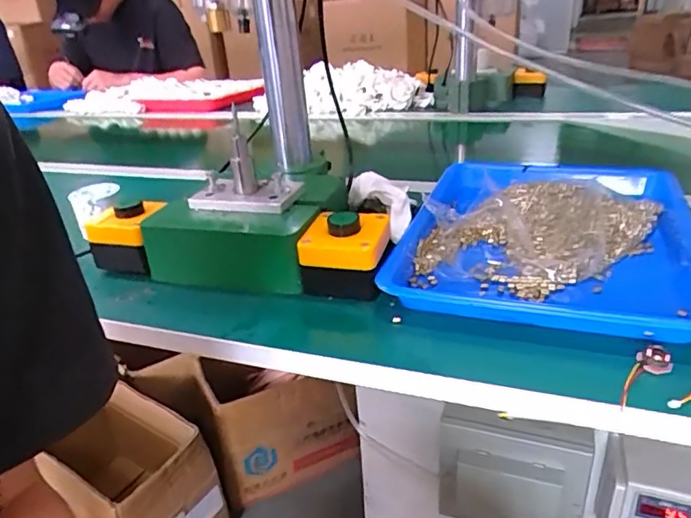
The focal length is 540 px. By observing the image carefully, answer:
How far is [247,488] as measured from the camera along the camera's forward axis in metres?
1.12

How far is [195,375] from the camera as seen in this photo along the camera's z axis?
1208mm

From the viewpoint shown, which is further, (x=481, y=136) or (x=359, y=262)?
(x=481, y=136)

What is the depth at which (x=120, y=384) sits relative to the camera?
1107 mm

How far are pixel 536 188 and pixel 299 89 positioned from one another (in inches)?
11.32

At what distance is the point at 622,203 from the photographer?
0.56 metres

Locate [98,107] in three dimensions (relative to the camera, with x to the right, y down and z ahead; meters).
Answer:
(-0.717, -0.439, 1.560)

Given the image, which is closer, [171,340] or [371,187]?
[171,340]

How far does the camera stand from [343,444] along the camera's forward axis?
1.19 meters

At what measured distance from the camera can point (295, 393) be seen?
3.654 ft

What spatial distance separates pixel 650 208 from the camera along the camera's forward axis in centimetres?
54.4

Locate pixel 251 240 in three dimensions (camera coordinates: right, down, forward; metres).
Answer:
(-0.084, -0.017, 0.479)

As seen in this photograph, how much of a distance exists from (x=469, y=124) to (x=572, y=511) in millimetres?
764

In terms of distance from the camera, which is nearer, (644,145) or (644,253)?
(644,253)

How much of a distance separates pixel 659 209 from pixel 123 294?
538 millimetres

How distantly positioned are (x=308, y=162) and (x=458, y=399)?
358 mm

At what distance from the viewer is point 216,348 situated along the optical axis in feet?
1.42

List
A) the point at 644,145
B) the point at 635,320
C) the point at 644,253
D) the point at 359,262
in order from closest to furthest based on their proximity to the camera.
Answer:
the point at 635,320, the point at 359,262, the point at 644,253, the point at 644,145

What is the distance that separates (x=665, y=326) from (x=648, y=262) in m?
0.16

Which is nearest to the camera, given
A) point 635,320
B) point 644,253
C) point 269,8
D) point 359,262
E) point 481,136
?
point 635,320

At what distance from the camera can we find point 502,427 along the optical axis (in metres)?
0.71

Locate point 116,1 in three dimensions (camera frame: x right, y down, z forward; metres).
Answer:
(-0.797, -0.900, 1.875)

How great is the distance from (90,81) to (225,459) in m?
1.39
